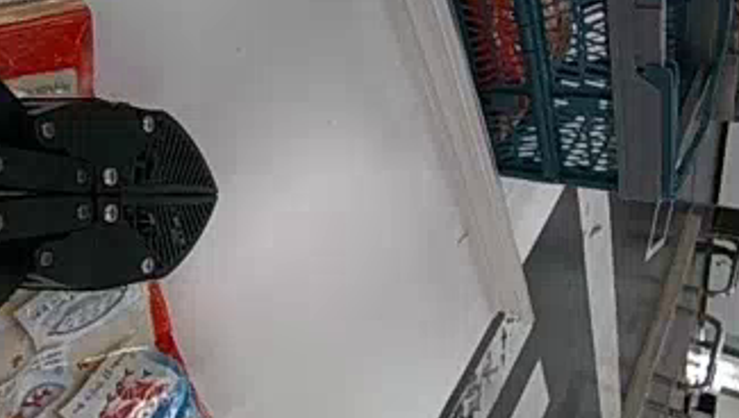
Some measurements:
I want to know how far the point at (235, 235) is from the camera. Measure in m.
0.270 m.
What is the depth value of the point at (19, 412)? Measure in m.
0.193 m.
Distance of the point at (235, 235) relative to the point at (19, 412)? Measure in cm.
12.0 cm.
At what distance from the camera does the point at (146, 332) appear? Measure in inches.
8.8 in.
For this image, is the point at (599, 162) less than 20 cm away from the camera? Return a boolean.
False
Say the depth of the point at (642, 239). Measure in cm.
500.7 cm.
